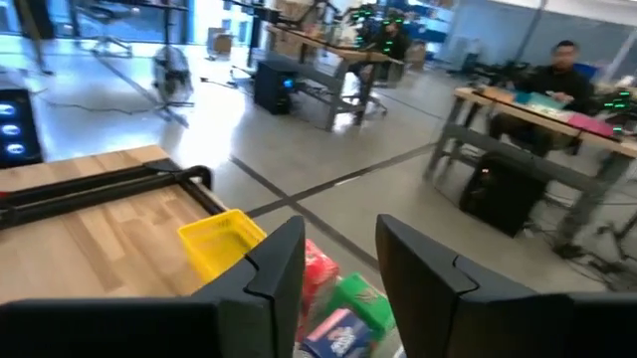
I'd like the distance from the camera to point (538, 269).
215.2 cm

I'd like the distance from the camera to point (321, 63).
371.4 cm

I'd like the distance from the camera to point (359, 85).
389.3 cm

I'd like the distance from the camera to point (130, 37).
438.8 cm

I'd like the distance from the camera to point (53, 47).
419.4 cm

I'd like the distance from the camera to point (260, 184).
235.8 cm

